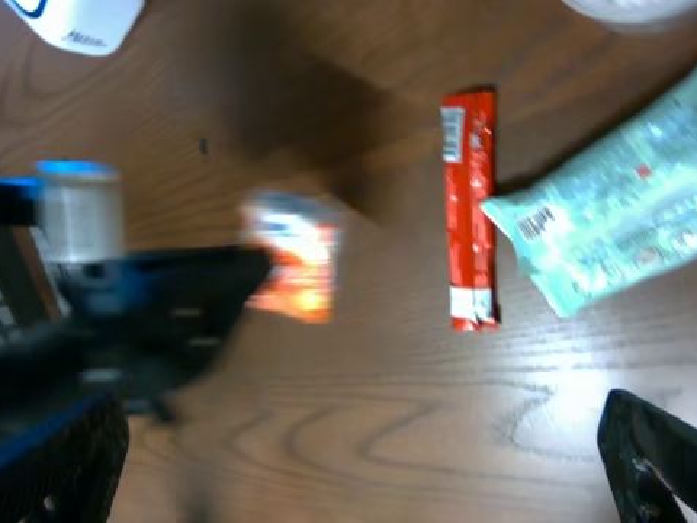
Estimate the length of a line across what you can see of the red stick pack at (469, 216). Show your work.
Actual size ≈ 15.3 cm
Edges: (468, 93), (471, 330)
Size in the image = √((471 − 468)² + (330 − 93)²) = 237 px
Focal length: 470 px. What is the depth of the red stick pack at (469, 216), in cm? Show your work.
Distance = focal length × actual size ÷ size in the image = 470 × 15.3 ÷ 237 = 30.3 cm
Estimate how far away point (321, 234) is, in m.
0.283
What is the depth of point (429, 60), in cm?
29.4
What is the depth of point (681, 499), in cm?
6.8
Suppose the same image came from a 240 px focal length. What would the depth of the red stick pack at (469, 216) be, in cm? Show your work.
Distance = focal length × actual size ÷ size in the image = 240 × 15.3 ÷ 237 = 15.5 cm
